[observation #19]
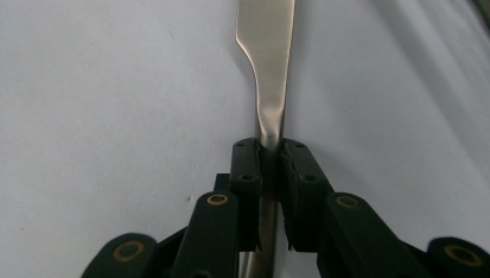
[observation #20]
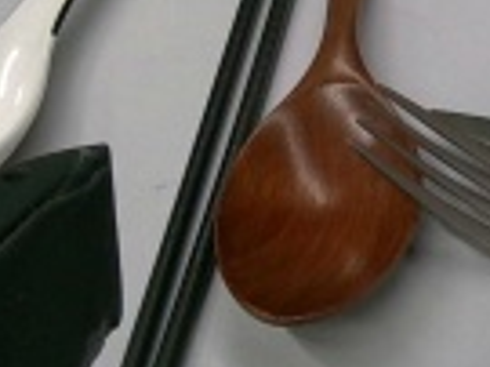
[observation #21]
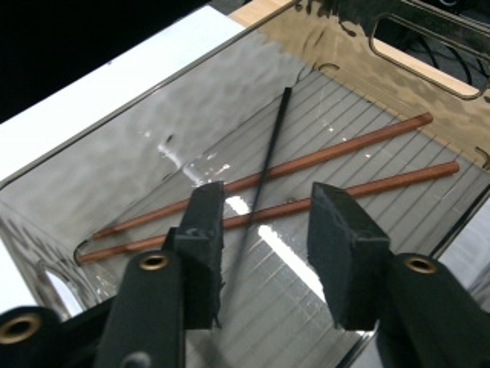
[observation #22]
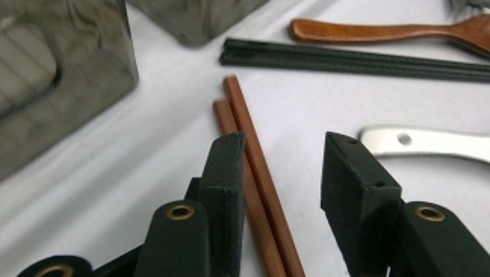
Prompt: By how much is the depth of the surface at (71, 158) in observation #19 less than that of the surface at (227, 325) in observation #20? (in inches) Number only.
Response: 2.2

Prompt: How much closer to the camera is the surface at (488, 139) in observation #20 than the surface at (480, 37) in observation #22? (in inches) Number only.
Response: 1.6

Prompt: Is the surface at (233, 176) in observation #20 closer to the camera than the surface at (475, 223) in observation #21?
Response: Yes.

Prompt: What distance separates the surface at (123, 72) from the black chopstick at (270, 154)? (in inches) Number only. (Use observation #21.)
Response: 6.5

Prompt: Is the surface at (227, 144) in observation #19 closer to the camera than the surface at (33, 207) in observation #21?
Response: Yes.

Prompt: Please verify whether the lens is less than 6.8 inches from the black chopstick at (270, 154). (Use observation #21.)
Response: No.

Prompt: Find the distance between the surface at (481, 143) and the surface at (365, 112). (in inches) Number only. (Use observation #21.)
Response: 3.1

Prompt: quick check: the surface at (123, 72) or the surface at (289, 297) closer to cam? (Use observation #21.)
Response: surface at (289, 297)

